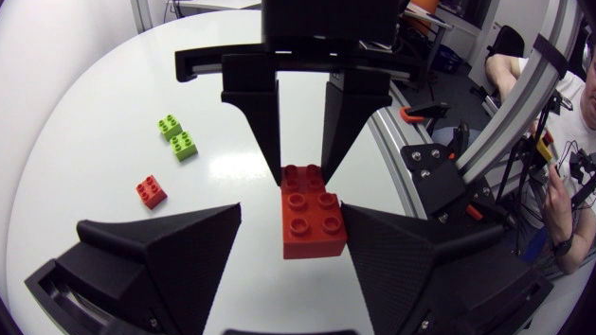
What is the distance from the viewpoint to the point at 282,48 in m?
0.095

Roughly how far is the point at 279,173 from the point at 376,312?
10.6 cm

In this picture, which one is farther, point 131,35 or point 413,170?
point 131,35

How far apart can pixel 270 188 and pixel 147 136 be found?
0.228 metres

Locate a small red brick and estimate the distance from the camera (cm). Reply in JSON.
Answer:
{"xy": [151, 191], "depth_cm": 22.2}

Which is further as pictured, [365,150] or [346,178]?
[365,150]

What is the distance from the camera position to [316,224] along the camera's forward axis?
0.104 m

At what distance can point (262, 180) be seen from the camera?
0.270m

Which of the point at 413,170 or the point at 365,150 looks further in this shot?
the point at 365,150

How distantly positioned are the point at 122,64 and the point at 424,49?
180.1 centimetres

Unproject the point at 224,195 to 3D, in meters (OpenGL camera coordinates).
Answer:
(-0.090, -0.035, -0.253)

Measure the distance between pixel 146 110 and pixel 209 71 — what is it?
316 mm

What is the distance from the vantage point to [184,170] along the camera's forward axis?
0.870ft

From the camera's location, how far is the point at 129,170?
25.3 cm

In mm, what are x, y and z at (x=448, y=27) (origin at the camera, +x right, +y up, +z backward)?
(1163, 1015, -1062)

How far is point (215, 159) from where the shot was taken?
11.04 inches

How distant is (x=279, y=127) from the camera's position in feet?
0.401

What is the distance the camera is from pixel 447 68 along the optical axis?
75.44 inches
